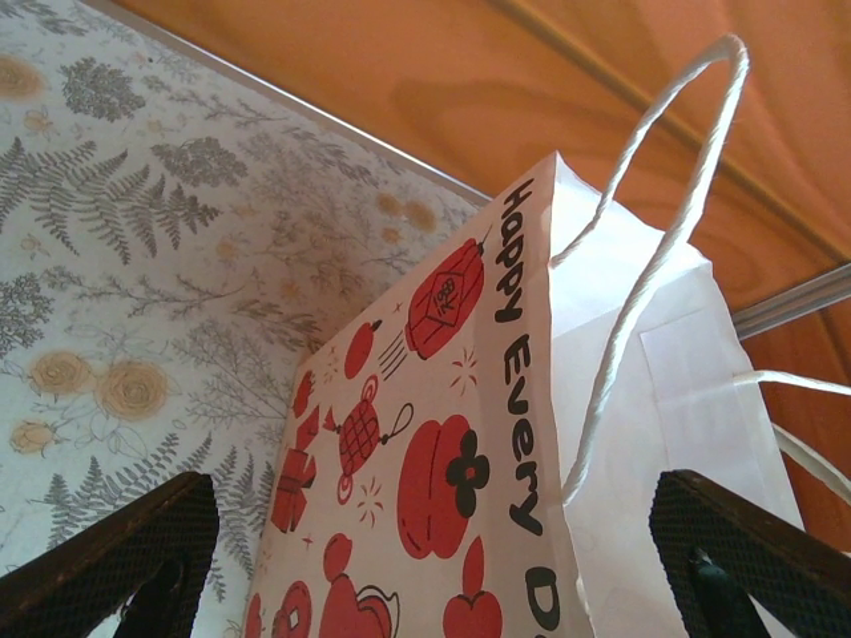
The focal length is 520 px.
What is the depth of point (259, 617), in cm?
28.9
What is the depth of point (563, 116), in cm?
57.8
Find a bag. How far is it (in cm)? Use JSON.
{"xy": [420, 521], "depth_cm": 19.4}
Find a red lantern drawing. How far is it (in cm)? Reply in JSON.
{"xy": [359, 432], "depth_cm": 26.4}
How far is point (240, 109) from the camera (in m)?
0.48
